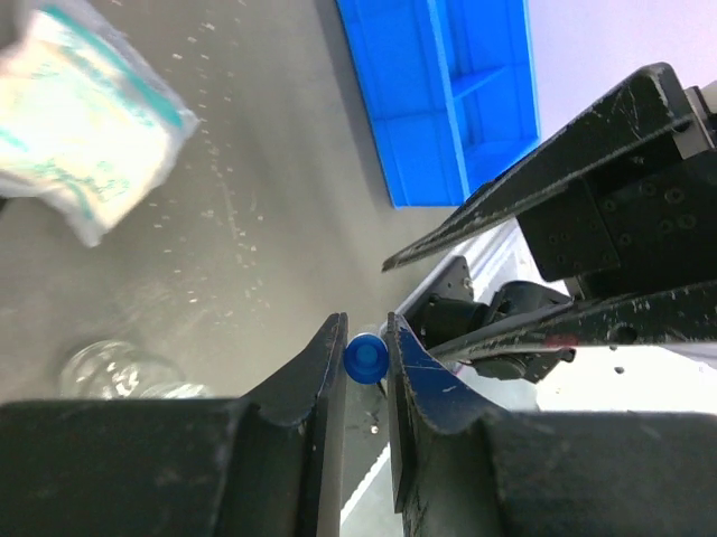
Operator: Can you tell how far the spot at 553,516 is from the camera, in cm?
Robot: 3
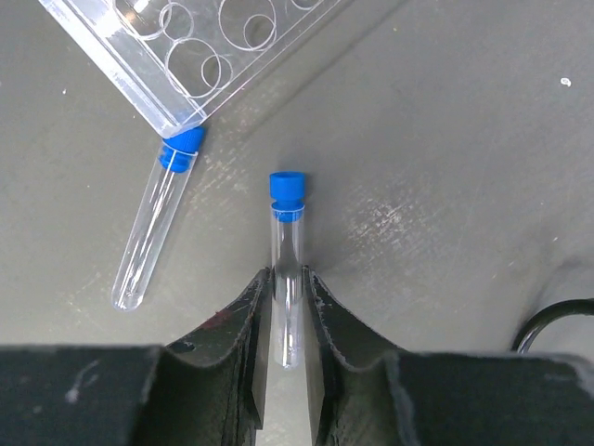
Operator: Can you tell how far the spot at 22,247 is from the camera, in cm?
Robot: 15
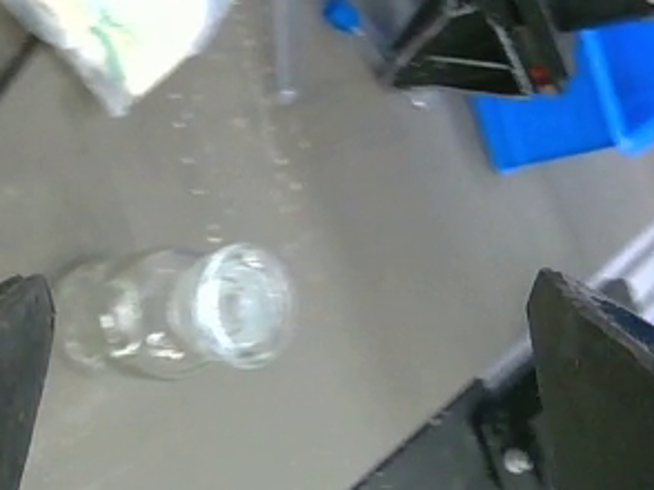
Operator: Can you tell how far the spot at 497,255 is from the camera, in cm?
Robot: 53
